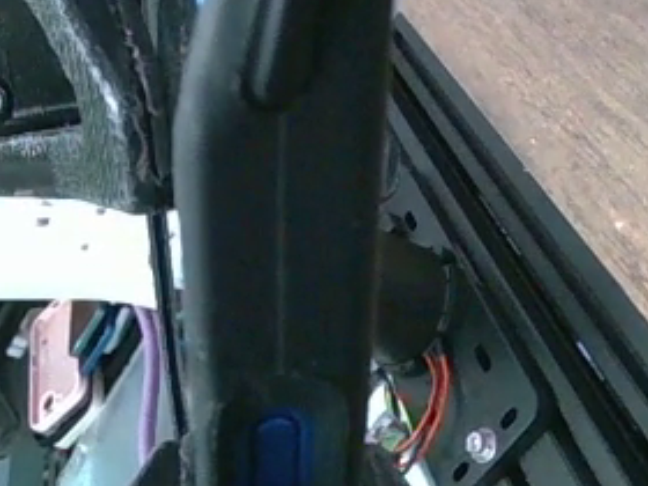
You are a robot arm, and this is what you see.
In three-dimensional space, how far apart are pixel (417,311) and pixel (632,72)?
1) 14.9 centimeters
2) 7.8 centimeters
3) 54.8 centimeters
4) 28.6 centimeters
1

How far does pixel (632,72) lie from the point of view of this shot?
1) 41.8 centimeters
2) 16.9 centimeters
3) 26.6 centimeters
1

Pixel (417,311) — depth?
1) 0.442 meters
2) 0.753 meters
1

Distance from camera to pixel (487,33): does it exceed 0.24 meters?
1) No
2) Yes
2

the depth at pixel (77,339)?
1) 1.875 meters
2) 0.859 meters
2

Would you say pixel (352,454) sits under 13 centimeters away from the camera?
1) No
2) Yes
2

